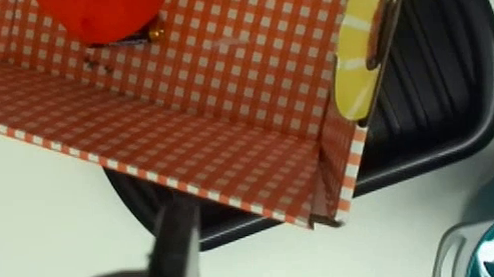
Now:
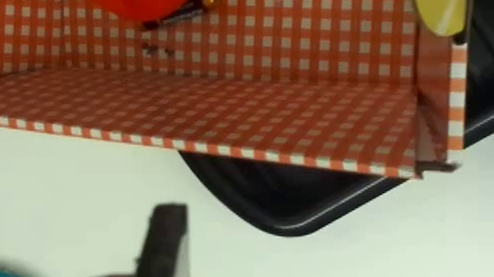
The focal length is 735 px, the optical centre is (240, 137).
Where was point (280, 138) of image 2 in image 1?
[200, 174]
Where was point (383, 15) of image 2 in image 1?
[303, 77]
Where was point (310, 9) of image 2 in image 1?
[241, 59]
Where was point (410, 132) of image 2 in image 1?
[309, 187]
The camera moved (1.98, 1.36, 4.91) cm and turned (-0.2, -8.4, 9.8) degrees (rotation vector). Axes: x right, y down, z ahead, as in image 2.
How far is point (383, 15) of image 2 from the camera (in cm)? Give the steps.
In image 1: (303, 77)
Lens distortion: small
Without the rotation = (303, 77) rotated by (0.2, 8.4, -9.8) degrees = (401, 54)
Disparity in y = 54 - 15 = 39 px
Pixels from centre = 54 - 137 = -83 px
Depth = (focal length · move down - pixels from centre · move ahead) / disparity = (735 · 1.36 - (-83) · 4.91) / 39 = (999.6 - (-407.53)) / 39 = 1407.13 / 39 = 36.1 cm
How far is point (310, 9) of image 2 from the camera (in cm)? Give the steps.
In image 1: (241, 59)
Lens distortion: small
Without the rotation = (241, 59) rotated by (0.2, 8.4, -9.8) degrees = (335, 47)
Disparity in y = 47 - 9 = 38 px
Pixels from centre = 47 - 137 = -90 px
Depth = (focal length · move down - pixels from centre · move ahead) / disparity = (735 · 1.36 - (-90) · 4.91) / 38 = (999.6 - (-441.9)) / 38 = 1441.5 / 38 = 37.9 cm
